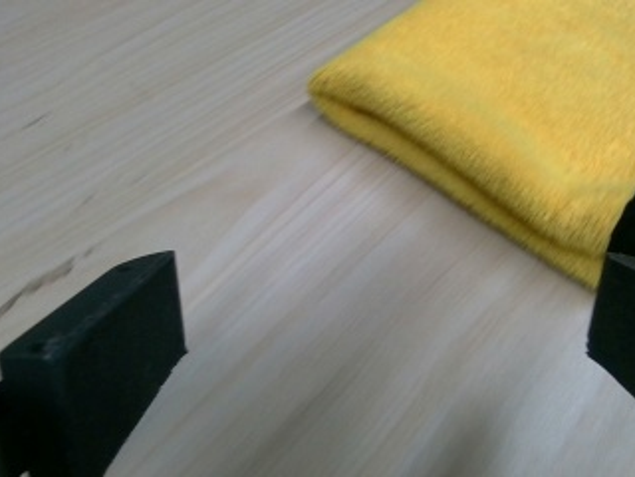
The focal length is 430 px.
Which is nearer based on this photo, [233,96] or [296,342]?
[296,342]

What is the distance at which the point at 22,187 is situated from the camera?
0.181 meters

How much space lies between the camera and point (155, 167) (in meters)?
0.182

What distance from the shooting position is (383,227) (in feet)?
0.523

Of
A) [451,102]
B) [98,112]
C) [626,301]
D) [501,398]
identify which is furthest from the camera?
[98,112]

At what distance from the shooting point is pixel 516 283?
144mm

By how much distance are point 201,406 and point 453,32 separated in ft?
0.620

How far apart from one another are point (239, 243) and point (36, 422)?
10.4cm

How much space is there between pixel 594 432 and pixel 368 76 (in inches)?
5.79

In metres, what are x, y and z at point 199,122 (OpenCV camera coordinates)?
(-0.052, -0.052, 0.195)

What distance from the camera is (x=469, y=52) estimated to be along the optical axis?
0.626ft

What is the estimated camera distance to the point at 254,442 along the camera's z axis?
124mm

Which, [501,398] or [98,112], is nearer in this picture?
[501,398]

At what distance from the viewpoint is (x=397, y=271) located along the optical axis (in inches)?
5.89

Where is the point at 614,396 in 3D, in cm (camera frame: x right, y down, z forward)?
(8.9, 4.7, 12.2)

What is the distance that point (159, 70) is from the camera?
217mm

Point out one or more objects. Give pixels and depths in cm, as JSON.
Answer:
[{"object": "yellow cloth", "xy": [562, 120], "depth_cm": 17.2}]

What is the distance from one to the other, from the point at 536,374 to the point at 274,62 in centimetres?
17.9
